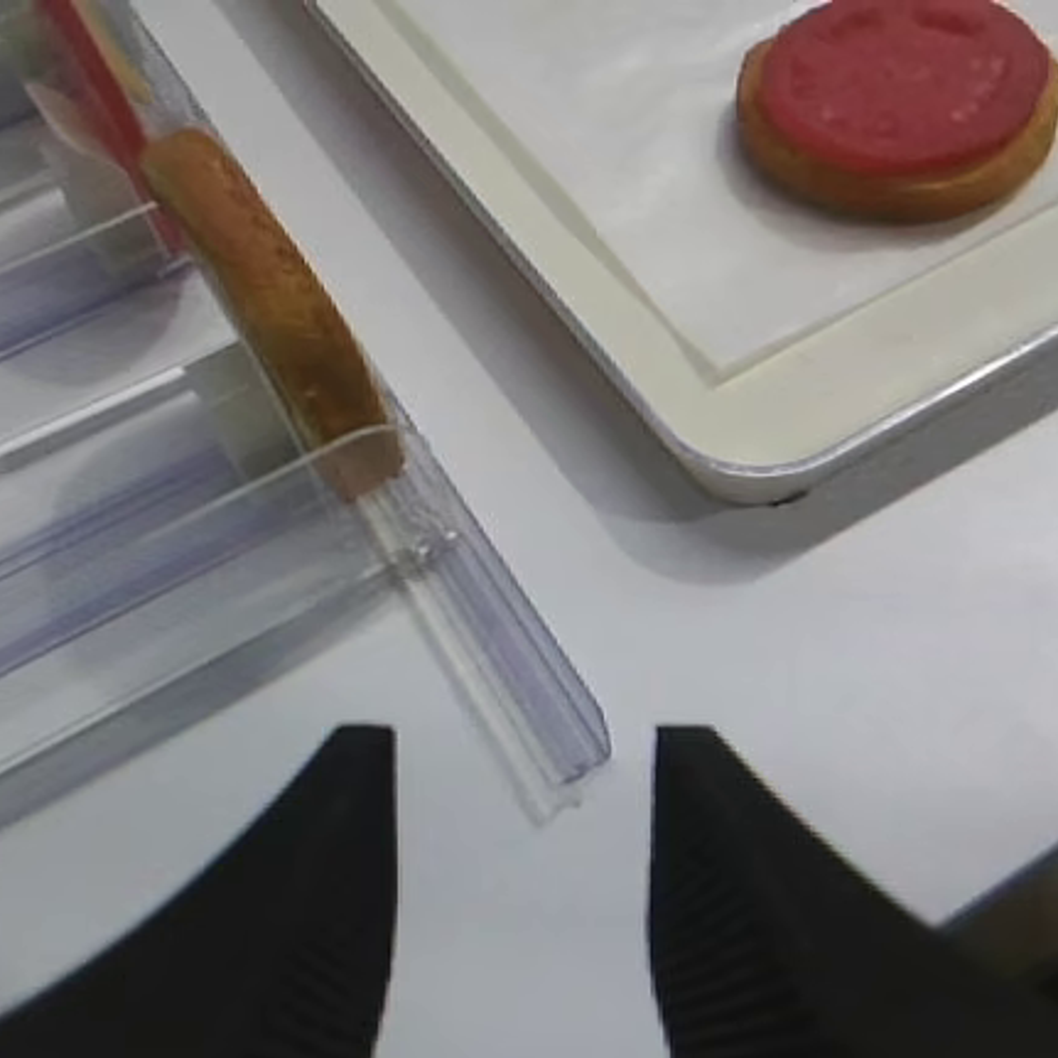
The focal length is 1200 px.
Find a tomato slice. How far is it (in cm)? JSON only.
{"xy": [880, 87], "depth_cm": 36.9}
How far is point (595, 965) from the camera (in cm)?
26.5
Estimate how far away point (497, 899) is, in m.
0.28
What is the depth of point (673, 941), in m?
0.11
